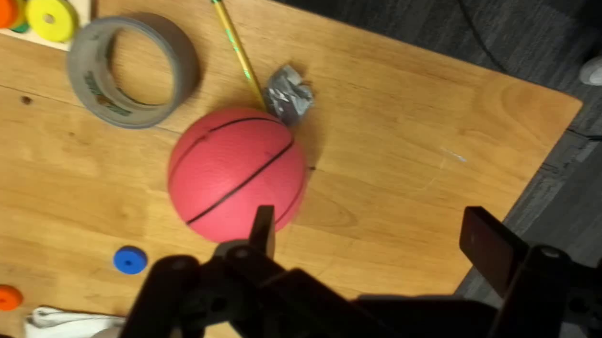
1. What's the z-distance of the ball from the camera?
25.9 cm
2. How far into the scene is the spot at (92, 234), counting from the camera?
41.4 cm
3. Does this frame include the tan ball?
no
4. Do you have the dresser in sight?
no
